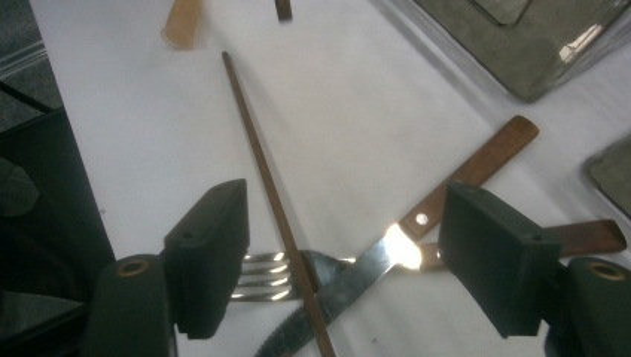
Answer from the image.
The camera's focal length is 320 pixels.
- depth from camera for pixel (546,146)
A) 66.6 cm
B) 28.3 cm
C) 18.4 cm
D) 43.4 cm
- C
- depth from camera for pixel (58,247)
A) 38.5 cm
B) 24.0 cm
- B
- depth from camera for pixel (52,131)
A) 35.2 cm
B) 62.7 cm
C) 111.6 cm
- A
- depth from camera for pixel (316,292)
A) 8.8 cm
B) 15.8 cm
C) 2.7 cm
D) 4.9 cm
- B
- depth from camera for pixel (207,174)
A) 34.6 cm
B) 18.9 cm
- B
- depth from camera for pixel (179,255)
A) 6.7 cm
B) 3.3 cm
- A
